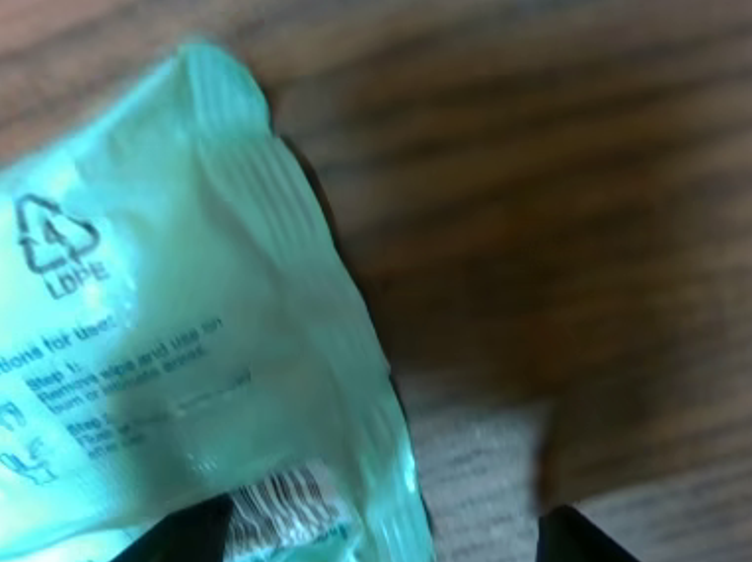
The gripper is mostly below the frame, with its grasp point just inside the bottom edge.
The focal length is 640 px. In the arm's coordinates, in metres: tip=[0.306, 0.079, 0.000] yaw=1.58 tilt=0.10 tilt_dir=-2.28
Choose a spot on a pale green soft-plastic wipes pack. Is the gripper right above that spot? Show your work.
Pale green soft-plastic wipes pack: pixel (81, 355)
Going straight down, the gripper lands at: (387, 505)
Error right in the picture: about -0.044 m
Error up in the picture: about 0.026 m
Picture right, in the arm's axes = (cos(yaw), sin(yaw)) = (cos(1.58), sin(1.58)) = (-0.009, 1.000)
Picture up, in the arm's axes = (-sin(yaw), cos(yaw)) = (-1.000, -0.009)
Move = error right * picture right + error up * picture up = -0.044 * (-0.009, 1.000) + 0.026 * (-1.000, -0.009) = (-0.026, -0.044) m
New position = tip + move = (0.306, 0.079) + (-0.026, -0.044) = (0.280, 0.035) m
Distance to move = sqrt((-0.026)^2 + (-0.044)^2) = 0.051 m
Lined up (within 0.02 m)? 0.051 >= 0.02, so no
